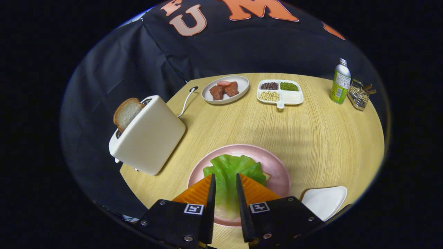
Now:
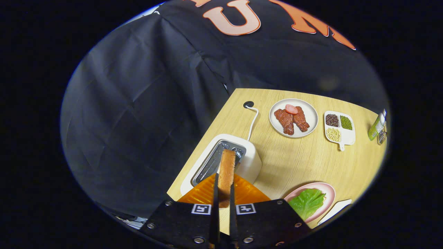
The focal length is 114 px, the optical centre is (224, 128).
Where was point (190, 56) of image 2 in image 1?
[157, 57]
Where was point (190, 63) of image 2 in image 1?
[156, 63]
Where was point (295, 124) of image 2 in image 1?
[225, 94]
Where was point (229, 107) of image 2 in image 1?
[179, 93]
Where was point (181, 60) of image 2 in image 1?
[149, 60]
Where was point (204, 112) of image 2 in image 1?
hidden
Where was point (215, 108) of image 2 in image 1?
hidden
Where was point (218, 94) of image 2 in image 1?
[179, 88]
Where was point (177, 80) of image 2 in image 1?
[144, 77]
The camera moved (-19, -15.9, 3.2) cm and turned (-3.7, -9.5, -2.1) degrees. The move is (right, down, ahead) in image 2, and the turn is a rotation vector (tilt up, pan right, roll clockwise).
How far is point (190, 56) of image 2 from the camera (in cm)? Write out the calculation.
Match in image 1: (157, 57)
Lens distortion: too large to triangulate
Depth by eye: about 66.1 cm
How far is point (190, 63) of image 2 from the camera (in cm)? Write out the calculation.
Match in image 1: (156, 63)
Lens distortion: too large to triangulate
Depth by eye: about 70.1 cm
